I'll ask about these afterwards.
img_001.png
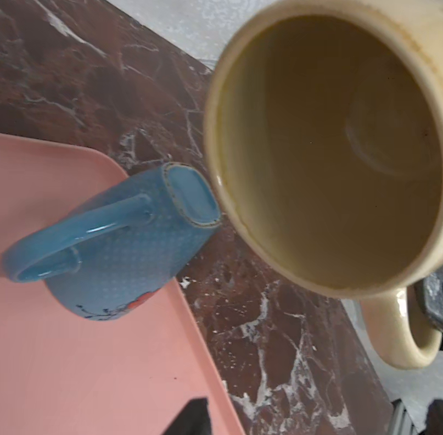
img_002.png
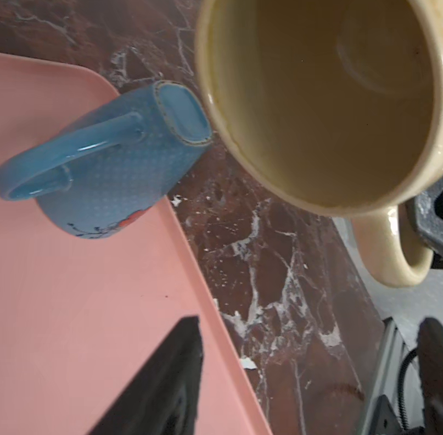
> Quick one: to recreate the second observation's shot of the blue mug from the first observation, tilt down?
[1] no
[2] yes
2
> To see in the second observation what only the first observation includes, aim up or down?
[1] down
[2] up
2
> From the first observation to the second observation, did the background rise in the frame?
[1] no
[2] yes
2
